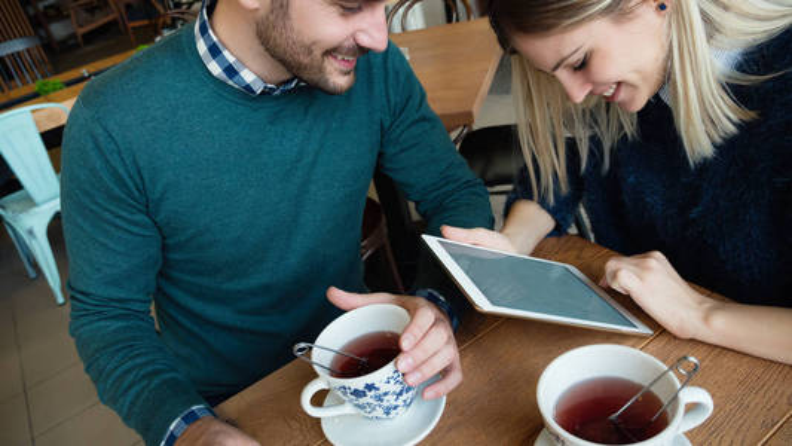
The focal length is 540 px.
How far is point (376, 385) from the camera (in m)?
0.681
